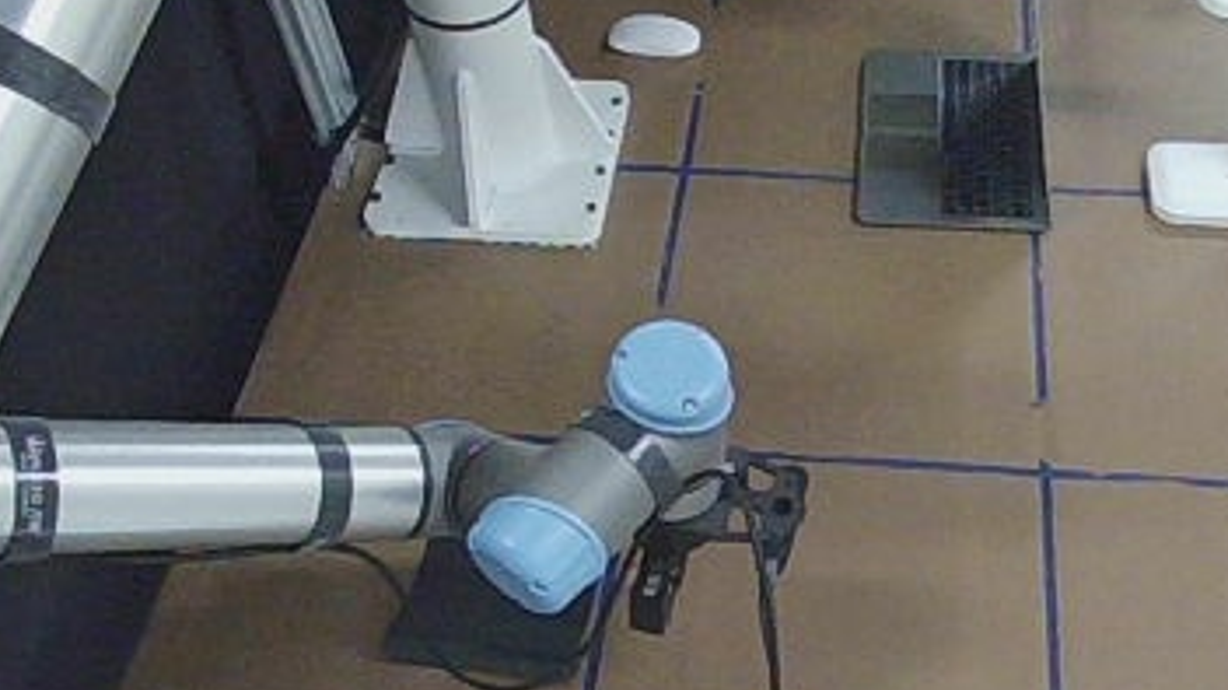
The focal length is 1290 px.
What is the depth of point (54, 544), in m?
0.698
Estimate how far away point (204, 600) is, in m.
1.154
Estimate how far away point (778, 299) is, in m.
1.365
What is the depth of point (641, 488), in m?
0.797
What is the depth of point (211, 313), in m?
1.437
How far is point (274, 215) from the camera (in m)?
1.563
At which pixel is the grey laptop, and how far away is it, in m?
(939, 141), 1.496 m
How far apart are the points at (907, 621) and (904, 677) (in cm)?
5.5
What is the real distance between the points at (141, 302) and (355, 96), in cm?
32.8
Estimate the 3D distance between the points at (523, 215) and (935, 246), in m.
0.454
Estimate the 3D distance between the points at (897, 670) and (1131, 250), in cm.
58.1
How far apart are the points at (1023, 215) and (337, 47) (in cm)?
76.2
